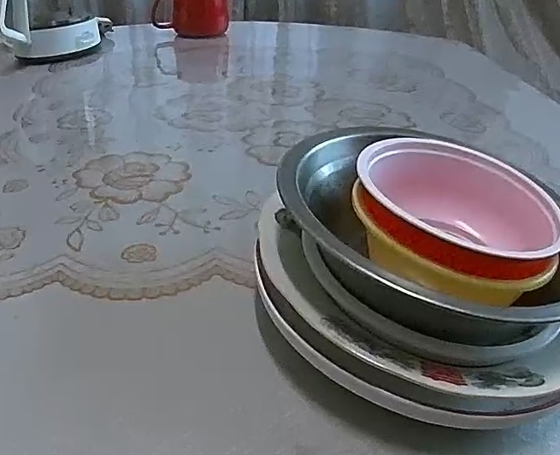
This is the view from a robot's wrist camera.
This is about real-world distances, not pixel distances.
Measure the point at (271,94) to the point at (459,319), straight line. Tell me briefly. Approximately 0.426 m.
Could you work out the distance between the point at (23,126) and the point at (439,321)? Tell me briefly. I get 0.447 m.
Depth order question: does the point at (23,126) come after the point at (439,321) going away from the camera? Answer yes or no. Yes.
